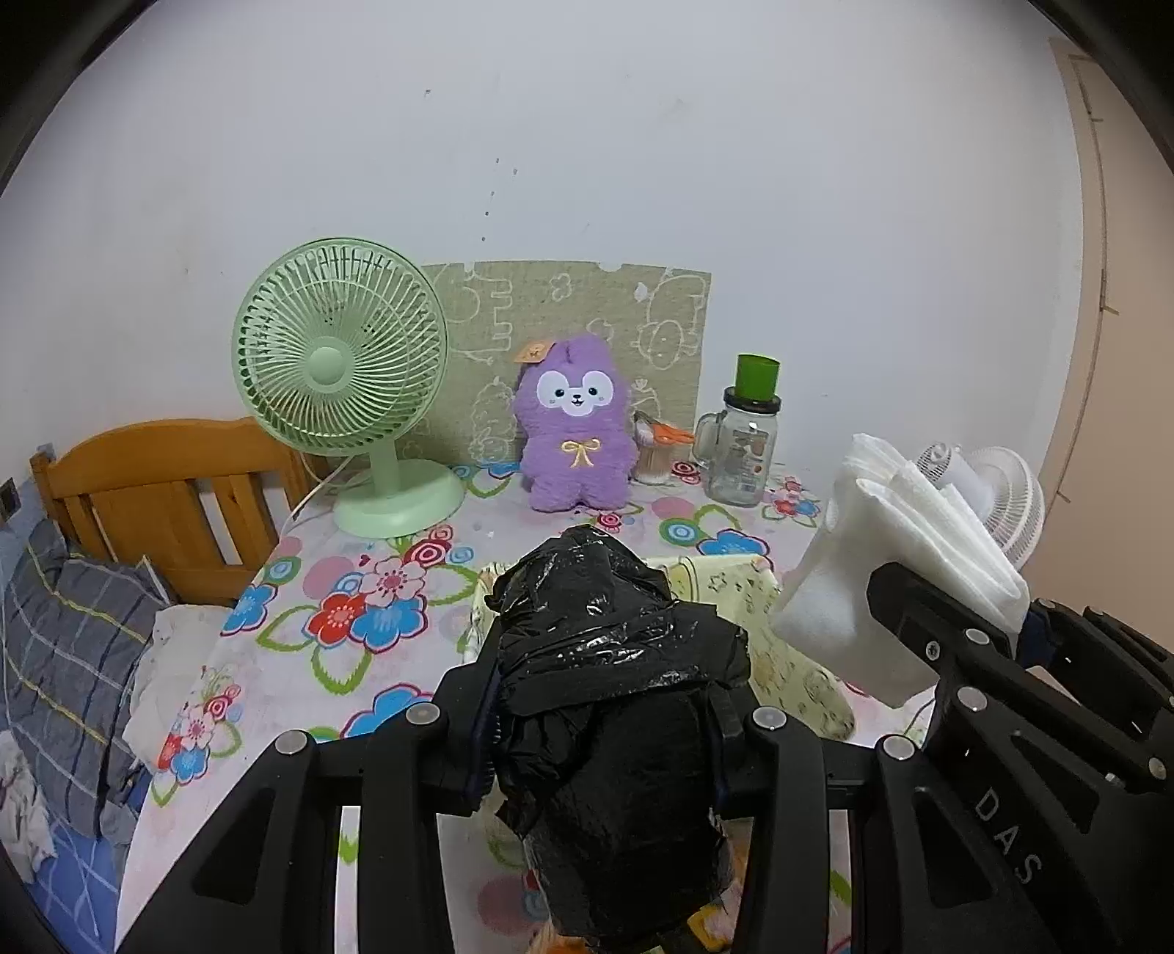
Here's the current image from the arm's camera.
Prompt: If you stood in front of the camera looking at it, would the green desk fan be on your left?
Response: no

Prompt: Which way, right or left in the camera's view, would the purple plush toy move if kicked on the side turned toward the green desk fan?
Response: right

